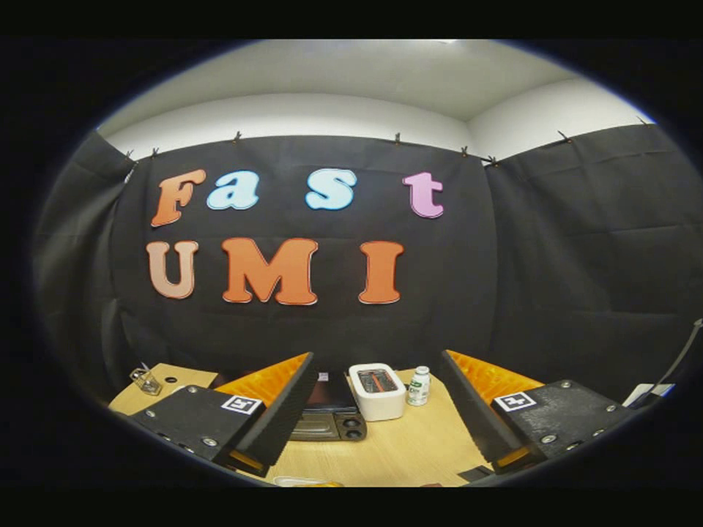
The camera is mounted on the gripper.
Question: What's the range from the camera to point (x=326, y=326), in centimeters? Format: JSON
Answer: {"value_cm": 96.6}

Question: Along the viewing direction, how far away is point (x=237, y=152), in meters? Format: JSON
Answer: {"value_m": 0.957}

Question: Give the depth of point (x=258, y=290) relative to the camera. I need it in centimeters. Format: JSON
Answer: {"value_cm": 94.0}

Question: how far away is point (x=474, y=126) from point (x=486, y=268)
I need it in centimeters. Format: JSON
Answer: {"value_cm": 164.0}

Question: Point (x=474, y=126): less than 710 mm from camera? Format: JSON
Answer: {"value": false}

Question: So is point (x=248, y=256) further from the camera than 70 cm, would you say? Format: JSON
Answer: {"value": true}

